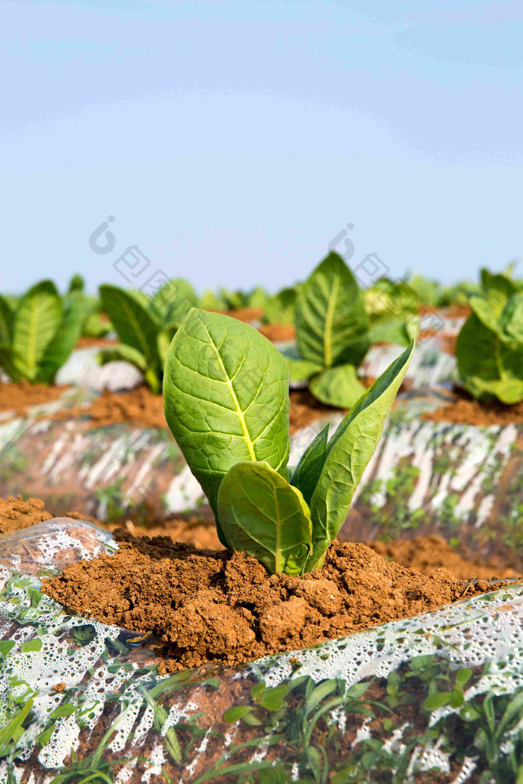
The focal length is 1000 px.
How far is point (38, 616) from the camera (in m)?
0.828
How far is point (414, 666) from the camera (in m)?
0.706
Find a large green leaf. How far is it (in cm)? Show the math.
Position in the image: (352, 456)
Edge pixels: (306, 569), (413, 342)
Size in the image = √((413 − 306)² + (569 − 342)²) = 251 px
Actual size ≈ 20.1 cm
Distance from the camera = focal length × actual size ÷ size in the image = 1000 × 20.1 ÷ 251 = 80.1 cm
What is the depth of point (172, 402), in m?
0.829
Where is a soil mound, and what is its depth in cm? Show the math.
Position in the image: (246, 598)
Edge pixels: (42, 589), (500, 585)
Size in the image = √((500 − 42)² + (589 − 585)²) = 458 px
Actual size ≈ 36.8 cm
Distance from the camera = focal length × actual size ÷ size in the image = 1000 × 36.8 ÷ 458 = 80.3 cm
